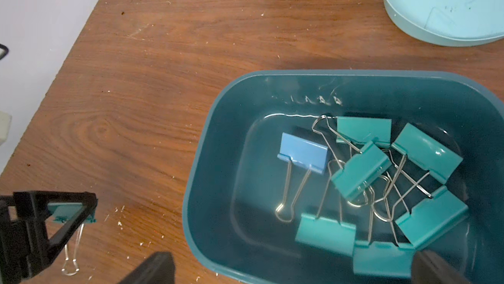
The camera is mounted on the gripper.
Operator: If the camera were level and pointing due north, would the storage box @ x=340, y=75 be toward the west or east?
Robot: east
Operator: To tow the storage box @ x=340, y=75 closer to the centre of the photo, which side of it should the rope be tied to, left or right?
Robot: left
